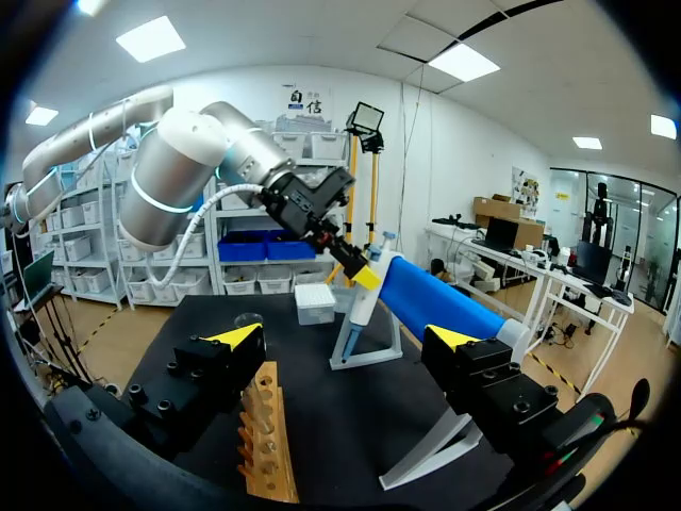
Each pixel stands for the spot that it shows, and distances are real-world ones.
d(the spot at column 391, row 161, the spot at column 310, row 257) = 1.5 meters
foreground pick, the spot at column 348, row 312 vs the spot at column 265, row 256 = The spot at column 348, row 312
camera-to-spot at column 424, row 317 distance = 0.2 meters
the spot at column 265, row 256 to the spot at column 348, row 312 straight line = 1.6 meters
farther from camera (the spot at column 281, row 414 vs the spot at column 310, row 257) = The spot at column 310, row 257
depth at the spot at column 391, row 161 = 2.5 meters
